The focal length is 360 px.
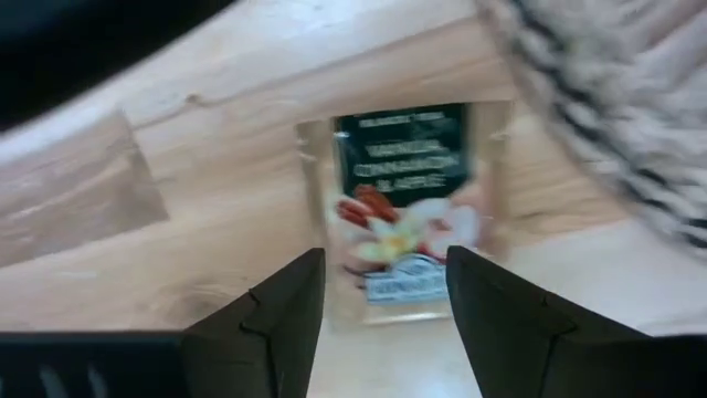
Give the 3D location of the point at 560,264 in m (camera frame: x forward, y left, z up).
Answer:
(0.124, -0.071, -0.022)

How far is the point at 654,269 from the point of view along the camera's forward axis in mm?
122

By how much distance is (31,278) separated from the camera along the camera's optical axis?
5.34 inches

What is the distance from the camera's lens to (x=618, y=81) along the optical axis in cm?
10.4

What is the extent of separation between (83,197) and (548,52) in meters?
0.160

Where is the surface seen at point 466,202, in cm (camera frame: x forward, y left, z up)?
(11.5, -3.6, 0.0)

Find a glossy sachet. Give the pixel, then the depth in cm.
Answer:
(408,210), 11.6 cm

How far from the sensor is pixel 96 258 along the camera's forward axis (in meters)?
0.132

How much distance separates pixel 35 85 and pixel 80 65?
17 millimetres

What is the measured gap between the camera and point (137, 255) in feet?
0.430

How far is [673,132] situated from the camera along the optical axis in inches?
4.21

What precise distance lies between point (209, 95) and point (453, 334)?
120mm

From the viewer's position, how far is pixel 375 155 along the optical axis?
0.369ft

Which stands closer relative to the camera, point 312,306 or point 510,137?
point 312,306

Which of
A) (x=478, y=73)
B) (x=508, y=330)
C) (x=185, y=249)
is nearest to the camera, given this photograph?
(x=508, y=330)

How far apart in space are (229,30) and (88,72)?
4.9 centimetres

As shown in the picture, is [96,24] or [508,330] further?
[96,24]

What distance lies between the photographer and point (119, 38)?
0.111m
